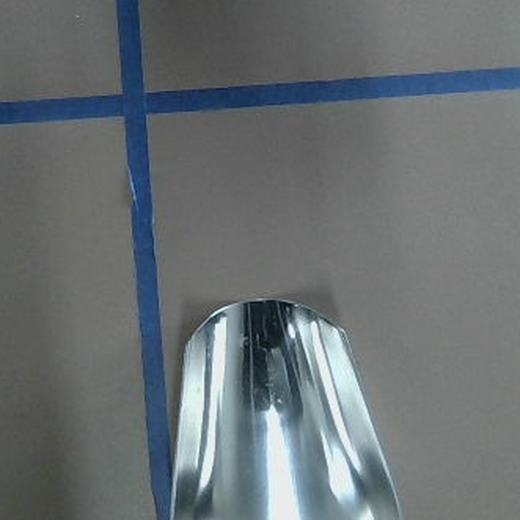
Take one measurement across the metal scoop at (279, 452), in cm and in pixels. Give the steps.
True span ~ 9.2 cm
Endpoints: (176, 452), (380, 452)
Span in the image = 380 - 176 = 204 px
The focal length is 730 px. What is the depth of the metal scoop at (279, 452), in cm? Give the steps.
Depth = focal length * true span / span in the image = 730 * 9.2 / 204 = 32.9 cm
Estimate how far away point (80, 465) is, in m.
0.335
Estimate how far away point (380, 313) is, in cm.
34.0
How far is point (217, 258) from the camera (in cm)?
33.7
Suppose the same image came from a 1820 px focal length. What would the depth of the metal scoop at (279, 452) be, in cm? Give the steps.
Depth = focal length * true span / span in the image = 1820 * 9.2 / 204 = 82.1 cm
